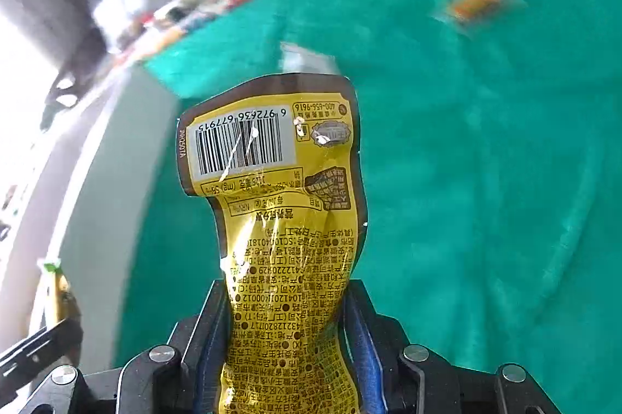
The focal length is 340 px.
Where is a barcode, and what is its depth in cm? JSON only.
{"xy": [232, 145], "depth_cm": 10.6}
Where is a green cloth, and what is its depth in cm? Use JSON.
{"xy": [545, 158], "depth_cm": 17.9}
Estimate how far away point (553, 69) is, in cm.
19.4
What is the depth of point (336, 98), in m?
0.105
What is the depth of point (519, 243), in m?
0.171
